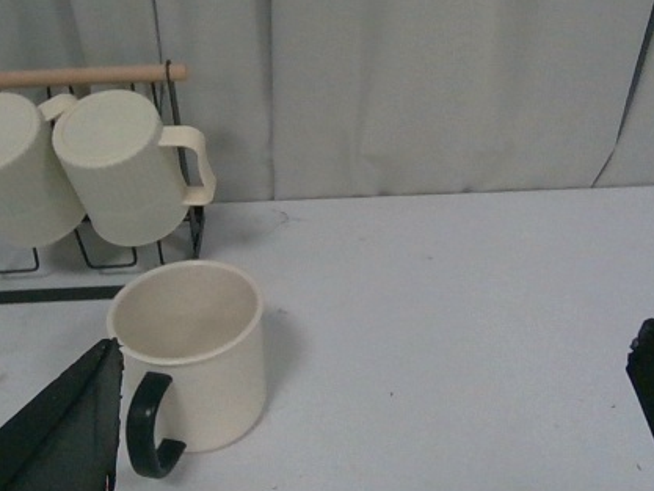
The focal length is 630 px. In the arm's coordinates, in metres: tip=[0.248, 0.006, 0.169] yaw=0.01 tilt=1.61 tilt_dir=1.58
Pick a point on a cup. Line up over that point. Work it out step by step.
Cup: at (185, 320)
Going straight down, the gripper lands: below the picture
Gap right in the picture ≈ -0.097 m
Gap up in the picture ≈ 0.274 m
Picture right, in the arm's axes = (cos(yaw), sin(yaw)) = (cos(0.01), sin(0.01)) = (1.000, 0.010)
Picture up, in the arm's axes = (-sin(yaw), cos(yaw)) = (-0.010, 1.000)
Move = gap right × picture right + gap up × picture up = -0.097 × (1.000, 0.010) + 0.274 × (-0.010, 1.000) = (-0.100, 0.273) m
New position = tip + move = (0.248, 0.006) + (-0.100, 0.273) = (0.148, 0.279) m
Distance to move = √((-0.100)² + 0.273²) = 0.291 m
Already lined up (within 0.02 m)? 0.291 ≥ 0.02, so no
